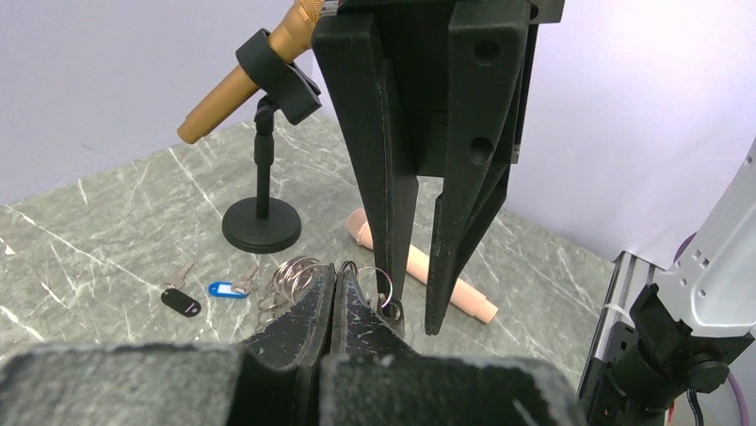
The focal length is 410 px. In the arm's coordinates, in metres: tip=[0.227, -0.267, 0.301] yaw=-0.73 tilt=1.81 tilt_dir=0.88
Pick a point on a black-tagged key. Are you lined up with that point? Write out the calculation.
Black-tagged key: pixel (178, 301)
Where the gripper would land, going straight down: below the picture
Error right in the picture ≈ -0.156 m
Error up in the picture ≈ 0.209 m
Picture right, in the arm's axes = (cos(yaw), sin(yaw)) = (cos(-0.73), sin(-0.73)) = (0.745, -0.667)
Picture up, in the arm's axes = (-sin(yaw), cos(yaw)) = (0.667, 0.745)
Move = error right × picture right + error up × picture up = -0.156 × (0.745, -0.667) + 0.209 × (0.667, 0.745) = (0.023, 0.260) m
New position = tip + move = (0.227, -0.267) + (0.023, 0.260) = (0.250, -0.007) m
Distance to move = √(0.023² + 0.260²) = 0.261 m
Lined up (within 0.02 m)? 0.261 ≥ 0.02, so no
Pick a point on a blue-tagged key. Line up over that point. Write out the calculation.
Blue-tagged key: pixel (219, 289)
Where the gripper would land, going straight down: below the picture
Error right in the picture ≈ -0.117 m
Error up in the picture ≈ 0.234 m
Picture right, in the arm's axes = (cos(yaw), sin(yaw)) = (cos(-0.73), sin(-0.73)) = (0.745, -0.667)
Picture up, in the arm's axes = (-sin(yaw), cos(yaw)) = (0.667, 0.745)
Move = error right × picture right + error up × picture up = -0.117 × (0.745, -0.667) + 0.234 × (0.667, 0.745) = (0.069, 0.252) m
New position = tip + move = (0.227, -0.267) + (0.069, 0.252) = (0.296, -0.015) m
Distance to move = √(0.069² + 0.252²) = 0.261 m
Lined up already (within 0.02 m)? 0.261 ≥ 0.02, so no
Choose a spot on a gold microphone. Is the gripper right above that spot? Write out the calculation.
Gold microphone: pixel (291, 37)
Where the gripper would land, going straight down: below the picture
Error right in the picture ≈ -0.063 m
Error up in the picture ≈ 0.336 m
Picture right, in the arm's axes = (cos(yaw), sin(yaw)) = (cos(-0.73), sin(-0.73)) = (0.745, -0.667)
Picture up, in the arm's axes = (-sin(yaw), cos(yaw)) = (0.667, 0.745)
Move = error right × picture right + error up × picture up = -0.063 × (0.745, -0.667) + 0.336 × (0.667, 0.745) = (0.177, 0.292) m
New position = tip + move = (0.227, -0.267) + (0.177, 0.292) = (0.404, 0.025) m
Distance to move = √(0.177² + 0.292²) = 0.341 m
Lined up (within 0.02 m)? 0.341 ≥ 0.02, so no
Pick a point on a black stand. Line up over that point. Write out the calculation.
Black stand: pixel (261, 221)
Where the gripper would land, going straight down: below the picture
Error right in the picture ≈ -0.090 m
Error up in the picture ≈ 0.352 m
Picture right, in the arm's axes = (cos(yaw), sin(yaw)) = (cos(-0.73), sin(-0.73)) = (0.745, -0.667)
Picture up, in the arm's axes = (-sin(yaw), cos(yaw)) = (0.667, 0.745)
Move = error right × picture right + error up × picture up = -0.090 × (0.745, -0.667) + 0.352 × (0.667, 0.745) = (0.168, 0.322) m
New position = tip + move = (0.227, -0.267) + (0.168, 0.322) = (0.395, 0.055) m
Distance to move = √(0.168² + 0.322²) = 0.363 m
Lined up already (within 0.02 m)? 0.363 ≥ 0.02, so no
